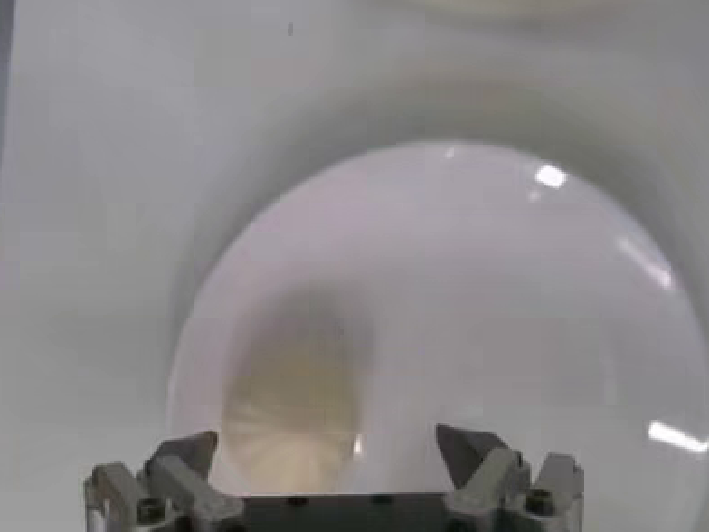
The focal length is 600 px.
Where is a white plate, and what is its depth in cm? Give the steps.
Location: (496, 286)
Endpoints: (238, 238), (706, 464)
Span in the image = √((706 - 238)² + (464 - 238)²) = 520 px
True span ≈ 30.6 cm
Distance from the camera = focal length · true span / span in the image = 600 · 30.6 / 520 = 35.3 cm
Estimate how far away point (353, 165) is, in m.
0.331
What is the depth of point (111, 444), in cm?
35.1
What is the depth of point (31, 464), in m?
0.349
